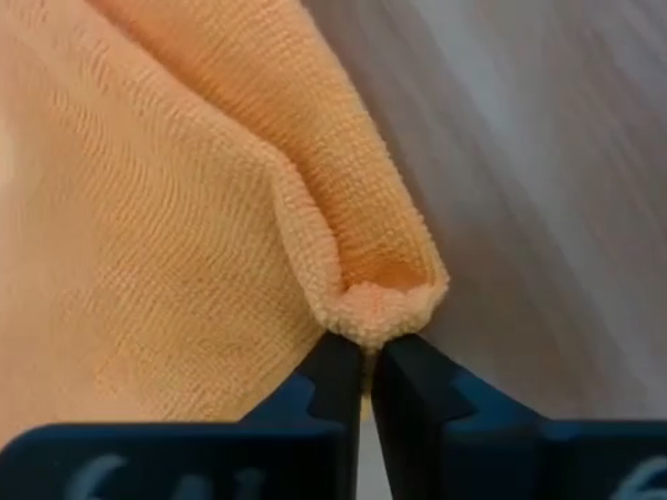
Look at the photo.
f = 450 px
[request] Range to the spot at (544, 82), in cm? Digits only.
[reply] 8.8
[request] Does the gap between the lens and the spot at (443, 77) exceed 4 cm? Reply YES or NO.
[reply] YES.
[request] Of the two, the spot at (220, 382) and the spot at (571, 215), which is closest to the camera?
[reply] spot at (571, 215)
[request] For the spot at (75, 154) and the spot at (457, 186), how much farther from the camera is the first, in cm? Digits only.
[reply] 2.4
